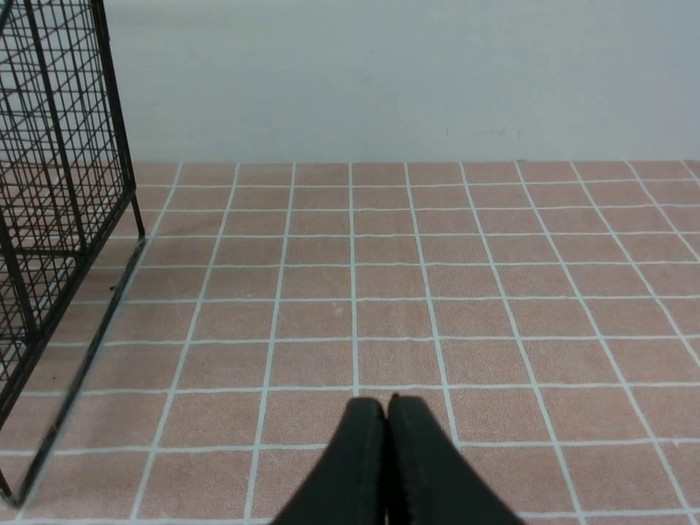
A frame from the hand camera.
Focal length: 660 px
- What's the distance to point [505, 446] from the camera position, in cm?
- about 34.0 cm
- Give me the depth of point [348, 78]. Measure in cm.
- about 56.9 cm
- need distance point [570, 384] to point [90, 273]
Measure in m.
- about 0.321 m
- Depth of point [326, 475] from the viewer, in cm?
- about 8.6 cm
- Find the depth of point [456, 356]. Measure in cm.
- about 39.8 cm
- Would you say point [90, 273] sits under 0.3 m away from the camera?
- no
